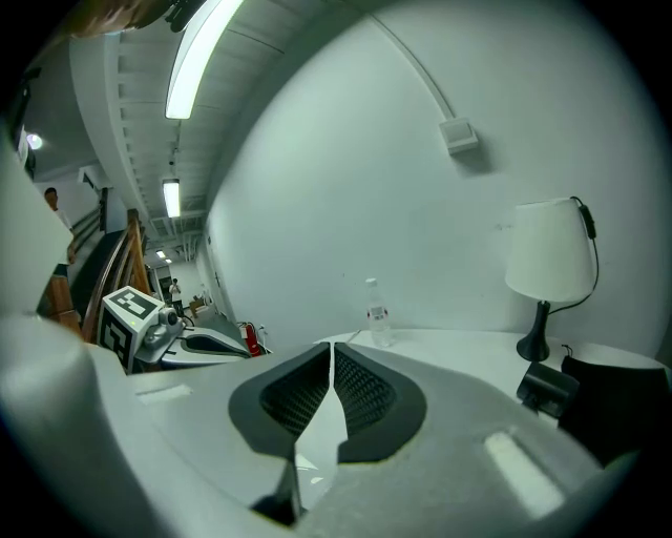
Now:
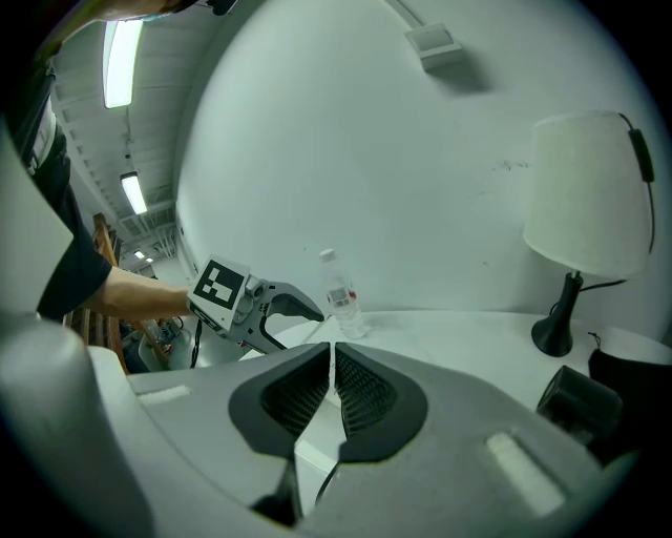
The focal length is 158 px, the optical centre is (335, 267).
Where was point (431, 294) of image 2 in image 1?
[442, 316]
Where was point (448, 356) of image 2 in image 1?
[454, 359]
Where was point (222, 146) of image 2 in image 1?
[272, 177]
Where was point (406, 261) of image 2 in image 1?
[425, 290]
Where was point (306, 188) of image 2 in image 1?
[351, 228]
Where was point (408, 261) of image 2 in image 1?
[426, 290]
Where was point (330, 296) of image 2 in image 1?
[370, 312]
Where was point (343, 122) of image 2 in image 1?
[387, 185]
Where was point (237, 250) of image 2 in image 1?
[273, 267]
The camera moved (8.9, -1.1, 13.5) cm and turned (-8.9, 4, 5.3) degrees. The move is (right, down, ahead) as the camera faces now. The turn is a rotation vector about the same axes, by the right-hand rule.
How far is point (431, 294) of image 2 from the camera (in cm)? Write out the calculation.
Same point in image 1: (442, 316)
Lens distortion: too large to triangulate
Estimated depth ≈ 35.6 cm
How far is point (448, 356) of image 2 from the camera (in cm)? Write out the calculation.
Same point in image 1: (454, 359)
Lens distortion: too large to triangulate
Estimated depth ≈ 23.8 cm
